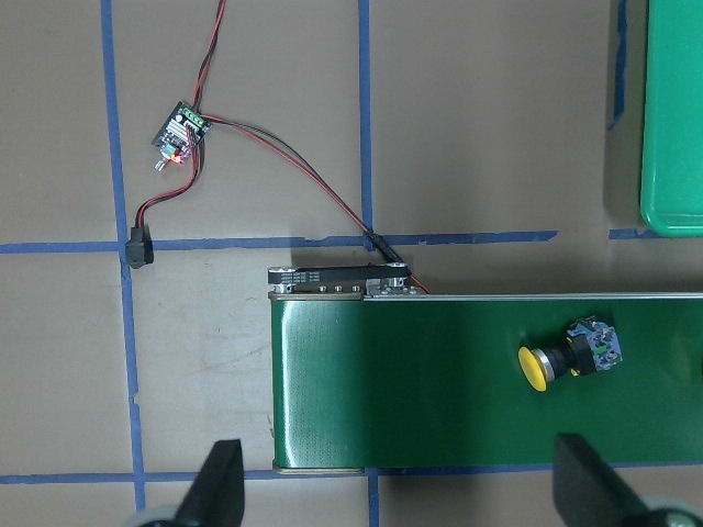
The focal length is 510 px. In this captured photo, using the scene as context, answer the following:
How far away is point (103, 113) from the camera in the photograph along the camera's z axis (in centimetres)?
48.5

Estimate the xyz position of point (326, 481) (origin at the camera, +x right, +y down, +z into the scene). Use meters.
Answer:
(-0.029, 0.224, 0.529)

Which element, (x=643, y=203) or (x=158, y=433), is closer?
(x=643, y=203)

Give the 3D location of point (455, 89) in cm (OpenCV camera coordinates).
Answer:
(9.6, -16.8, 48.6)

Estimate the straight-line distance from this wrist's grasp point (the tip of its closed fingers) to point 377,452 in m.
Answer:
0.304

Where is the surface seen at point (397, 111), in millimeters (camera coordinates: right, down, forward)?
(41, -148, 488)

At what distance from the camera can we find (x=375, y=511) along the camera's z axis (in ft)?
1.744

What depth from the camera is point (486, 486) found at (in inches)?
20.85

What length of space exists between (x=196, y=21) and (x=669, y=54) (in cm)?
44.8

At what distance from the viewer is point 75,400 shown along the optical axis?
517mm

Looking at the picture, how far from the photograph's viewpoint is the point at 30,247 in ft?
1.637

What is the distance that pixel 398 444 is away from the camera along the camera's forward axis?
445 millimetres

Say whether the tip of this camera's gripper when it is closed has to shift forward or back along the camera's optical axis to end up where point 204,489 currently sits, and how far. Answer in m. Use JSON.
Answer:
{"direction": "back", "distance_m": 0.042}

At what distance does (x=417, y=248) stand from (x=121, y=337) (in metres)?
0.309

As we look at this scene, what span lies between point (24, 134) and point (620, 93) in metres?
0.572

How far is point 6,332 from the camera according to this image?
0.508m

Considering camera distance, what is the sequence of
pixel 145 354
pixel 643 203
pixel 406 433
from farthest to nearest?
pixel 145 354 → pixel 643 203 → pixel 406 433

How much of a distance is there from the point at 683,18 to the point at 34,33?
2.007 feet

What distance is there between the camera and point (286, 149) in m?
0.491

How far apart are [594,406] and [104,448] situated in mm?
477

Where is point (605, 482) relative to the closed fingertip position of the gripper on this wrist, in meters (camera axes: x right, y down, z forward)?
(0.045, -0.008, -0.044)

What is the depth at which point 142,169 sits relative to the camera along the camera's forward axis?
1.613 feet

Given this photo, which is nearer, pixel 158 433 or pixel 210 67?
pixel 210 67

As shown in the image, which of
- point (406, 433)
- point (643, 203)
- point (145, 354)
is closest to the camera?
point (406, 433)

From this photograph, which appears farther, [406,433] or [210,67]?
[210,67]

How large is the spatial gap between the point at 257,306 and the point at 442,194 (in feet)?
0.699

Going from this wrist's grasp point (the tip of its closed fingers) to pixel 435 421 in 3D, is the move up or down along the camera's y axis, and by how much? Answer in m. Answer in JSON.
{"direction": "down", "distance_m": 0.078}
